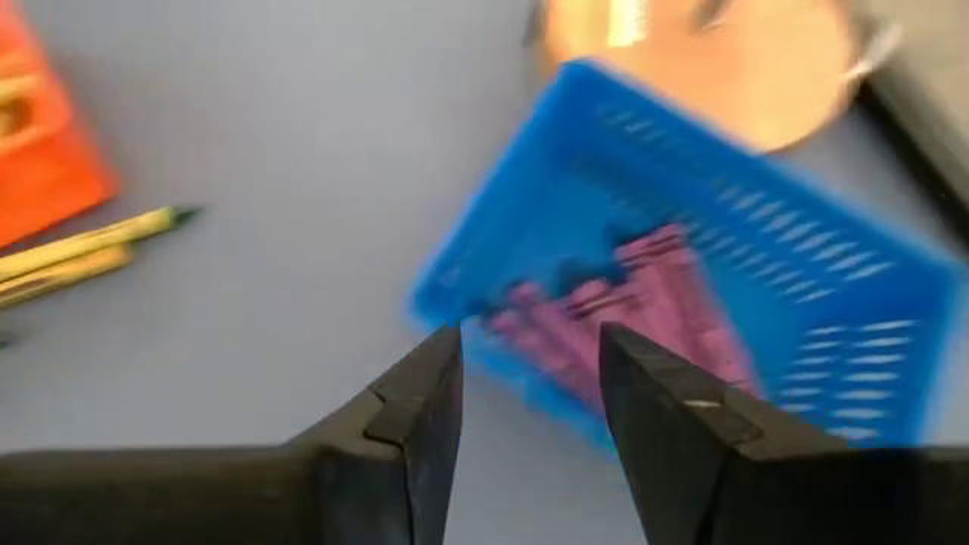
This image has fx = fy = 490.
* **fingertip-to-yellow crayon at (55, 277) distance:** 8 in
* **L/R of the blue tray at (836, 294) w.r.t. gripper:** Right
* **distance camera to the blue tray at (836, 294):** 8 in
